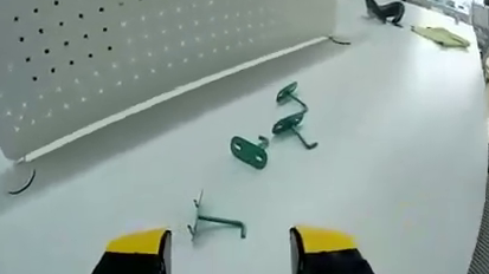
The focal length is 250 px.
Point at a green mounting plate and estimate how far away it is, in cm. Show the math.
Pixel: (250, 154)
Opposite edges: (229, 143), (267, 161)
Size in pixels = sqrt((267 - 229)**2 + (161 - 143)**2) = 42 px
Real size ~ 4.3 cm
Distance = focal length * real size / size in pixels = 250 * 4.3 / 42 = 25.6 cm
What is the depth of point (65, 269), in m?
0.149
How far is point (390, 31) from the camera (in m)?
0.656
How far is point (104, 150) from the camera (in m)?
0.276
